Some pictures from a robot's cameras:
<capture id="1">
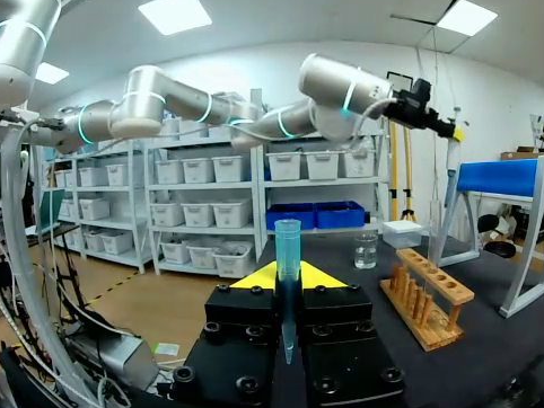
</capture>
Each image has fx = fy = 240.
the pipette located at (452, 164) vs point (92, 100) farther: point (92, 100)
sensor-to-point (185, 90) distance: 0.6 meters
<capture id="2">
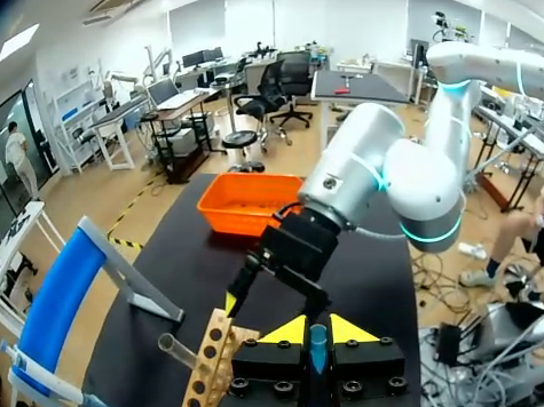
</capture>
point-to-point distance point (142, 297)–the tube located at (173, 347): 0.3 meters
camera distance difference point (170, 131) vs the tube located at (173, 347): 2.4 meters
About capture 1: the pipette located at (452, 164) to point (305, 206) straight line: 2.0 meters
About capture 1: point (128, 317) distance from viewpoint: 1.5 meters
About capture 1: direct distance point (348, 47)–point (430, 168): 1.8 meters
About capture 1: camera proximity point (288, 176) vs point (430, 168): point (288, 176)
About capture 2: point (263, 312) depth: 0.4 meters
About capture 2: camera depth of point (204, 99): 2.0 meters
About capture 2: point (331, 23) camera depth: 3.7 meters
